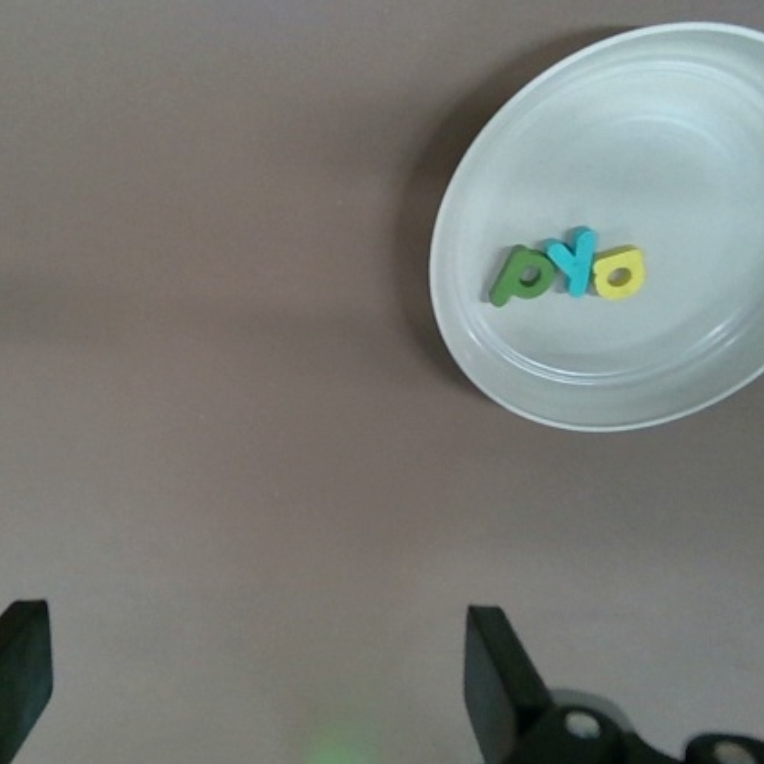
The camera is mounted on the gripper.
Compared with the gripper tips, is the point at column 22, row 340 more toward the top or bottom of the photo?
Top

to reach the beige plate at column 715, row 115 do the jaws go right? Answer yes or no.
Yes

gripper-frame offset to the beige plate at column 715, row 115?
7.6 in to the right; 6.0 in up; 6.6 in forward

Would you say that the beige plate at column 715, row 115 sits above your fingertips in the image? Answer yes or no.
Yes

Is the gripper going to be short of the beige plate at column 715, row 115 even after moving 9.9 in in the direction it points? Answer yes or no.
No

